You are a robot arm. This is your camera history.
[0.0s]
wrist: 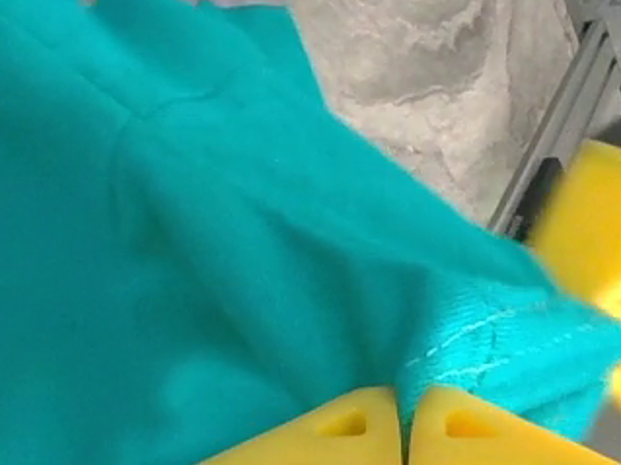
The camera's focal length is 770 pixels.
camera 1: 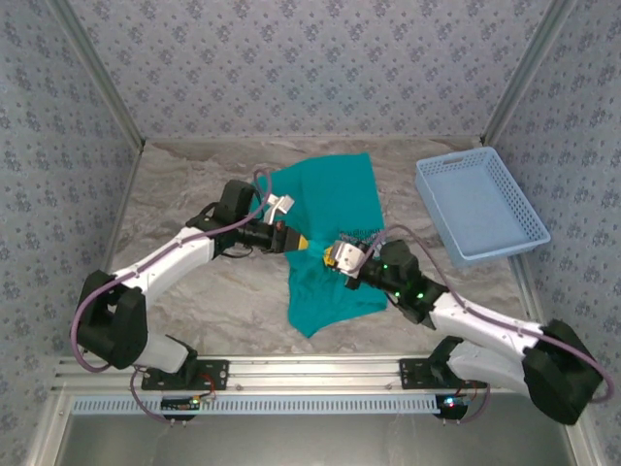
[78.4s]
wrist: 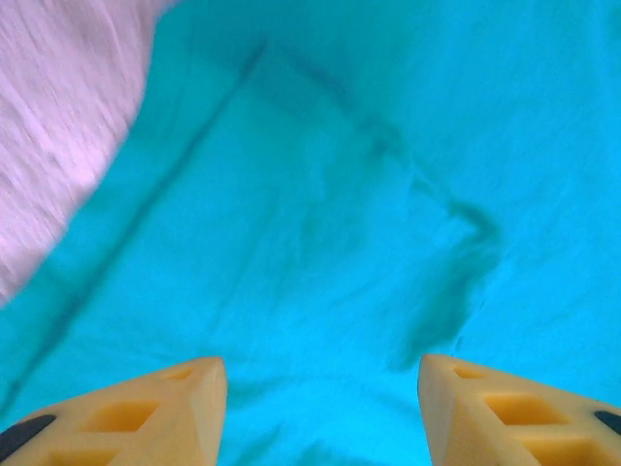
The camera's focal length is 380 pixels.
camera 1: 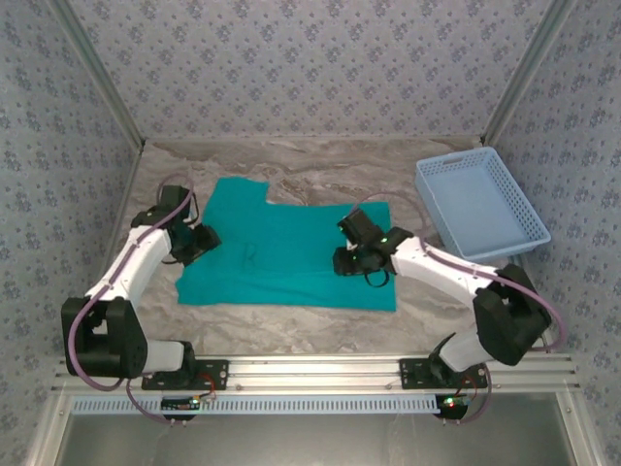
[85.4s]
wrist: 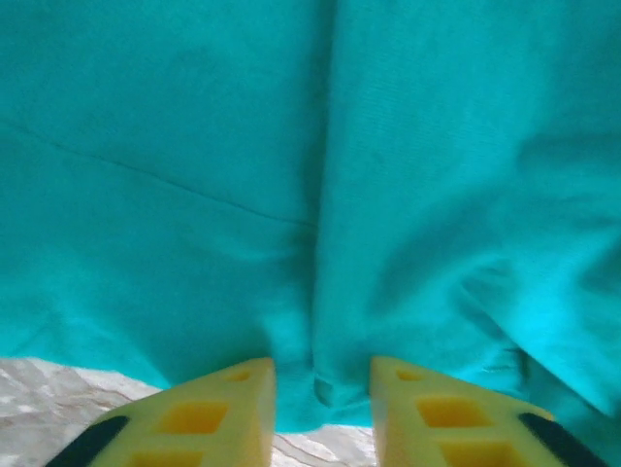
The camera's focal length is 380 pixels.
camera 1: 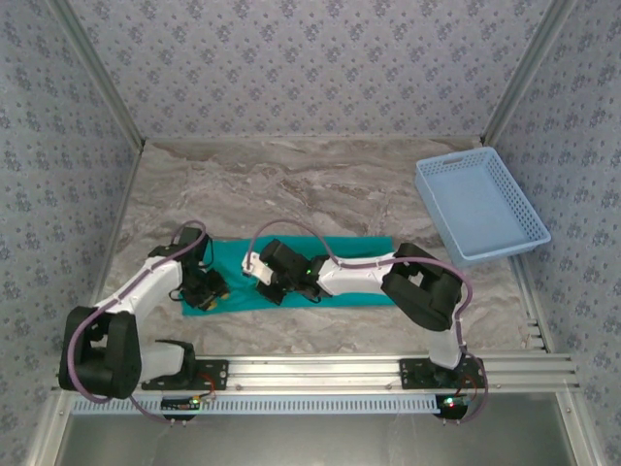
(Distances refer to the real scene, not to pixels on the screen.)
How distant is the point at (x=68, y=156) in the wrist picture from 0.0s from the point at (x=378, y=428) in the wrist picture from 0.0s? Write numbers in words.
Eleven centimetres

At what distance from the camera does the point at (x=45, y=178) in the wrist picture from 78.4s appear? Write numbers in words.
Fifteen centimetres

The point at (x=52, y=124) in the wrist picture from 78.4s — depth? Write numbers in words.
Fifteen centimetres

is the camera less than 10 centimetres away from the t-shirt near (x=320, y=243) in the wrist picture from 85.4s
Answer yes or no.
Yes

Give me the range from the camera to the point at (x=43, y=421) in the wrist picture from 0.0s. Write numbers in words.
Eighteen centimetres

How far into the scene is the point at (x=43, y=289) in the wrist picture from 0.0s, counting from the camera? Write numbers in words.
Eighteen centimetres

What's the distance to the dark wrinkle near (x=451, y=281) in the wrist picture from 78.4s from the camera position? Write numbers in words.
Twenty-one centimetres

